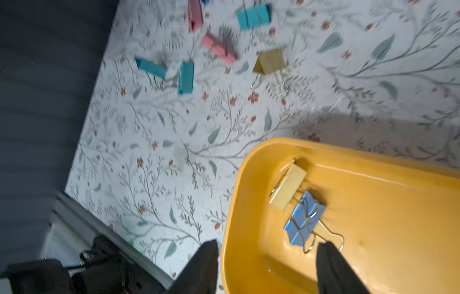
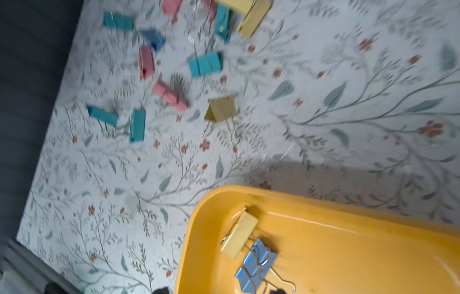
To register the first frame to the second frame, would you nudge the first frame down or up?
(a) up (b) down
b
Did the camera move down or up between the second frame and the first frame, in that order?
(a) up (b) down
b
